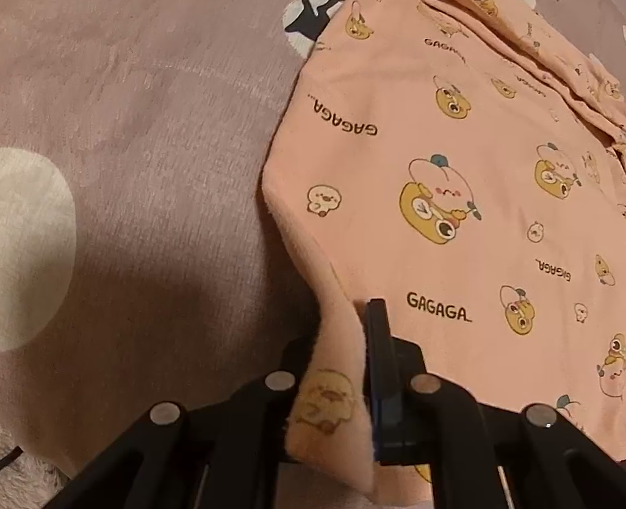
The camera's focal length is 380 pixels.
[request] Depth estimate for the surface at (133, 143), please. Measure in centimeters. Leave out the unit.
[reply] 11.5
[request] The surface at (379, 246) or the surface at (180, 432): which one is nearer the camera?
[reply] surface at (180, 432)
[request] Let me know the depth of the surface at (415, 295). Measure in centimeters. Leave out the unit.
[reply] 13.6
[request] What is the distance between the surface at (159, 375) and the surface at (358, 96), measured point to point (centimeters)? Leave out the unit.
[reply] 13.3
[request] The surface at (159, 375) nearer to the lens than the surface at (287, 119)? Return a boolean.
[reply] True
